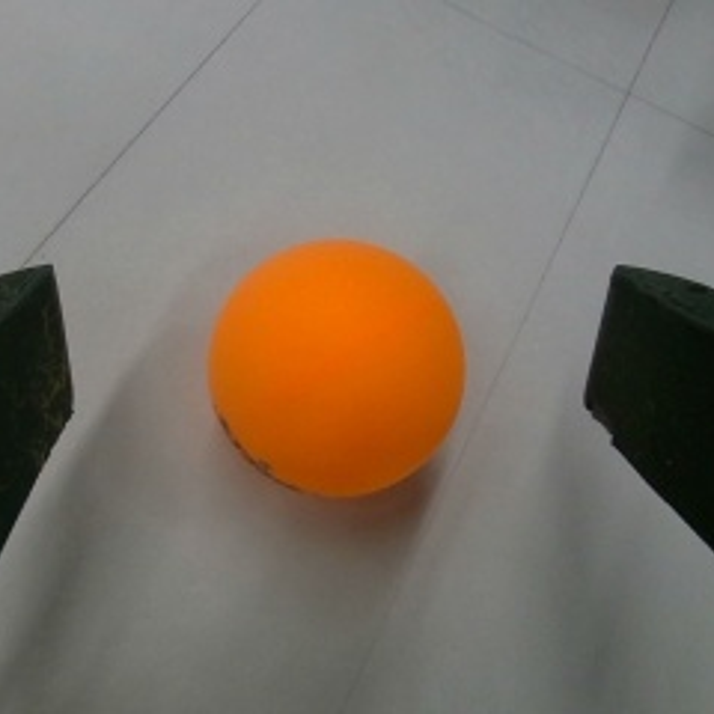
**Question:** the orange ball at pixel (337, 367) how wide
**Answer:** 3.8 cm

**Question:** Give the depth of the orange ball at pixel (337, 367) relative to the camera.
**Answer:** 8.5 cm

